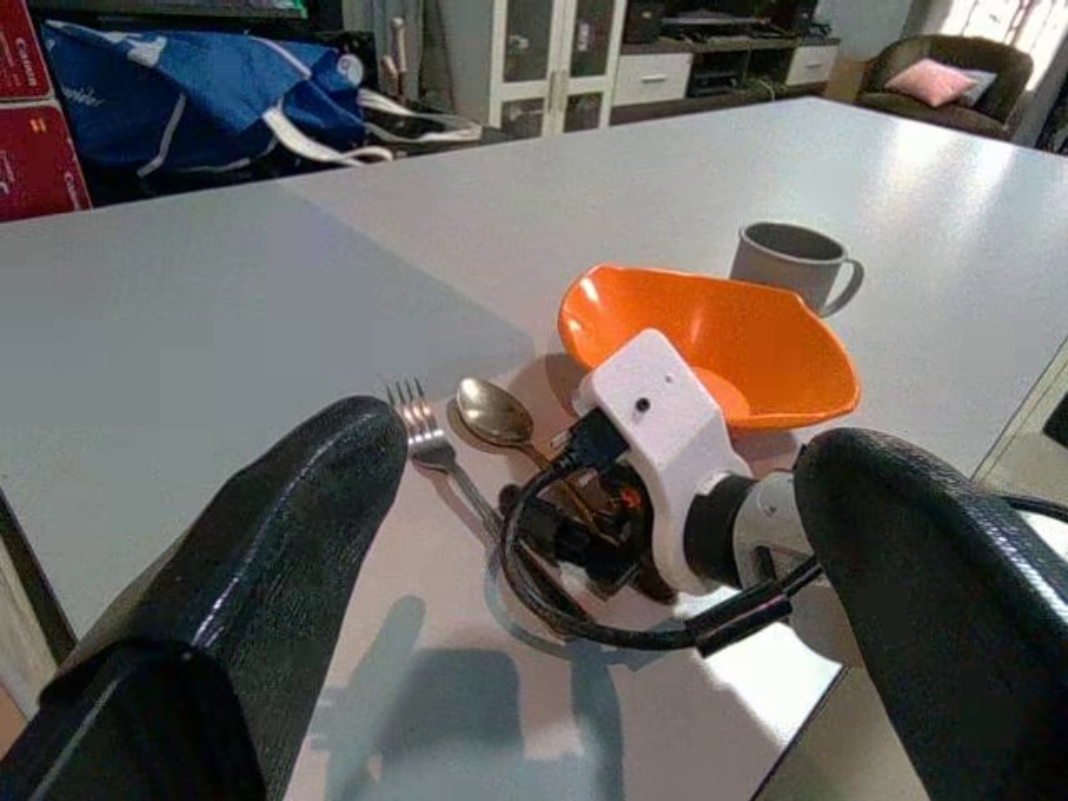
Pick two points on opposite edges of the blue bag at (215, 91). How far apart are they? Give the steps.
True size ≈ 15.0 cm
Edges: (210, 168), (219, 34)
Size in pixels = √((219 − 210)² + (168 − 34)²) = 134 px
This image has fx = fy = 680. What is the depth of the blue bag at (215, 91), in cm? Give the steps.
Depth = focal length × true size / size in pixels = 680 × 15.0 / 134 = 76.1 cm
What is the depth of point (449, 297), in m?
0.544
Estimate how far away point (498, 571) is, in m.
0.323
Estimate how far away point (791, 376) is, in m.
0.444
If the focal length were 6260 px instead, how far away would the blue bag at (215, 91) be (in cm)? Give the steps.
Depth = focal length × true size / size in pixels = 6260 × 15.0 / 134 = 700.7 cm
